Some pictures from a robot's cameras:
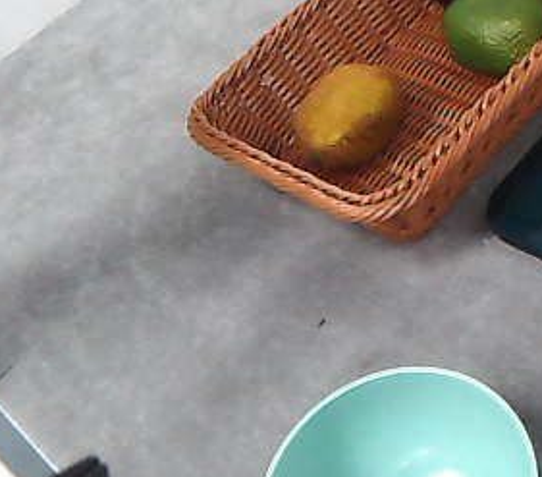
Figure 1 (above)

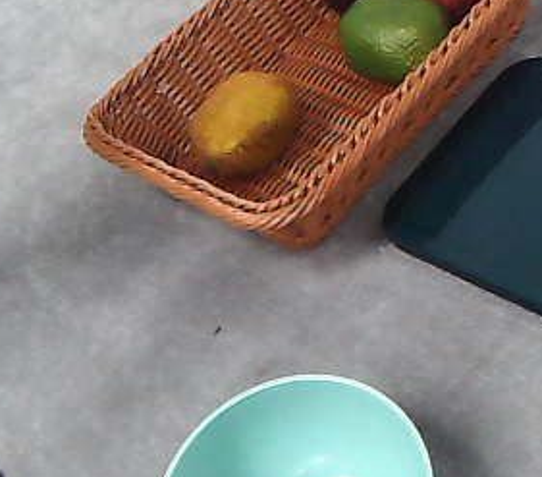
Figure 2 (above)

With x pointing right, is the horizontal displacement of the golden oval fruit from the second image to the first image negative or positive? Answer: positive
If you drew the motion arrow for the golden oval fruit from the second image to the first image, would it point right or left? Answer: right
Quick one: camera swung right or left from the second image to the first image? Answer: left
